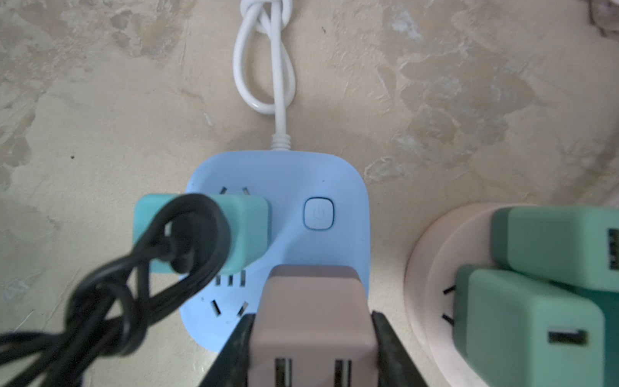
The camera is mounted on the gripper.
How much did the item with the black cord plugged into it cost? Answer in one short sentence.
The photo doesn't show its price, so I can't tell.
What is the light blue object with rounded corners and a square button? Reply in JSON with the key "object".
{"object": "power strip"}
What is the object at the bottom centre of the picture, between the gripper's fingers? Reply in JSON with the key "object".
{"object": "pink adapter plug"}
Distance of the dusty-pink plug @ column 312, row 341 from the lens (inches)?
Around 3.0 inches.
